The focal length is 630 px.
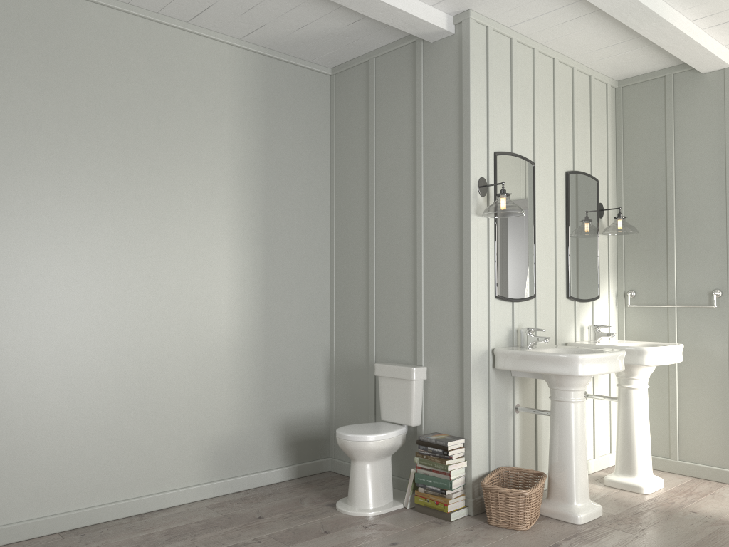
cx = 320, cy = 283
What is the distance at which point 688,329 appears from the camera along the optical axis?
4235 mm

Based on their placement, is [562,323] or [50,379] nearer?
[50,379]

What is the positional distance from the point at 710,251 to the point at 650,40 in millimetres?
1446

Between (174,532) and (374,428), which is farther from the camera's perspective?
(374,428)

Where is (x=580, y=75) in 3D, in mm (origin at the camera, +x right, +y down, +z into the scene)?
(1779, -1417, 4299)

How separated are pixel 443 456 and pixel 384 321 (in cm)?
94

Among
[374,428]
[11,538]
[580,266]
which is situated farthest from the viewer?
[580,266]

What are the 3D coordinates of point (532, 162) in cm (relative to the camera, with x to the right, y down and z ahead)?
(130, -74, 385)

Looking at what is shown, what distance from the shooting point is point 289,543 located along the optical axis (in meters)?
3.01

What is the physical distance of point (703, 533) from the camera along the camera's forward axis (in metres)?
3.16

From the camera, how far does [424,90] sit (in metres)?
3.74

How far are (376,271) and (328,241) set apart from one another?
500 millimetres

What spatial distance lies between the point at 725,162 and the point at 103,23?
154 inches

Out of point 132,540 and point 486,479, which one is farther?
point 486,479

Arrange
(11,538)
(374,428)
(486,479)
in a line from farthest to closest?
1. (374,428)
2. (486,479)
3. (11,538)

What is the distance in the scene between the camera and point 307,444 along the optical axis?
4.19 m

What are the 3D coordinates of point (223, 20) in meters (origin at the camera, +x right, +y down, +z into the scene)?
(-0.56, -1.52, 3.63)

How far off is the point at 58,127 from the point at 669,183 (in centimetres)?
390

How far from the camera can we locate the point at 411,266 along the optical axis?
3795 mm

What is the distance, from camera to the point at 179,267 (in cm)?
361

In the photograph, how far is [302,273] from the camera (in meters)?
4.19

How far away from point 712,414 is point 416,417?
2.07 m

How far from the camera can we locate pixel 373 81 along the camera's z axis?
13.3 ft
